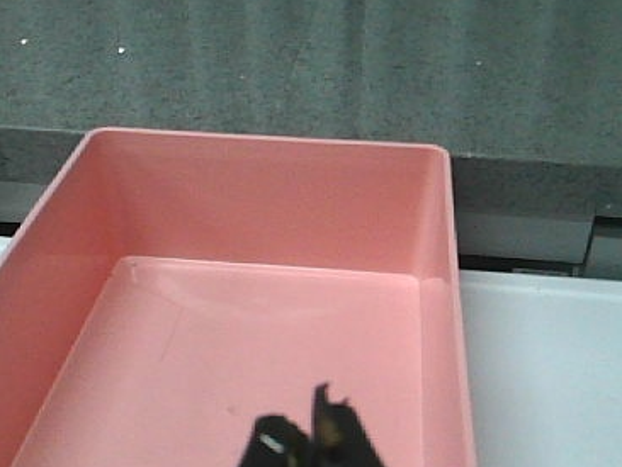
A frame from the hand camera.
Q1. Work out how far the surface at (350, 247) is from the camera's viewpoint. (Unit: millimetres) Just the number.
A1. 583

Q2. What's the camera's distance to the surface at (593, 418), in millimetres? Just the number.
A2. 490

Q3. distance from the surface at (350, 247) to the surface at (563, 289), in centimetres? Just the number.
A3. 15.1

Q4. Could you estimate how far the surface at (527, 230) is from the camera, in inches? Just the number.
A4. 23.5

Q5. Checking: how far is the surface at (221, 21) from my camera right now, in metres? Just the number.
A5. 0.764

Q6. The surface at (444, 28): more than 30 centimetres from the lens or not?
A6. yes

